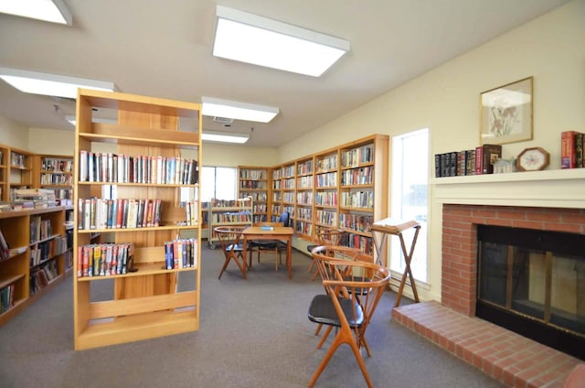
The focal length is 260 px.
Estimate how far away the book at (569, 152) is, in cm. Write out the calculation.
Edge pixels: (568, 130), (568, 168)
Real size ~ 27.8 cm
Size in pixels = 168 - 130 = 38 px
Distance from the camera = focal length * real size / size in pixels = 260 * 27.8 / 38 = 190.2 cm
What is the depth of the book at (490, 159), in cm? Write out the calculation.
Edge pixels: (491, 144), (491, 173)
Real size ~ 27.0 cm
Size in pixels = 173 - 144 = 29 px
Distance from the camera = focal length * real size / size in pixels = 260 * 27.0 / 29 = 242.1 cm
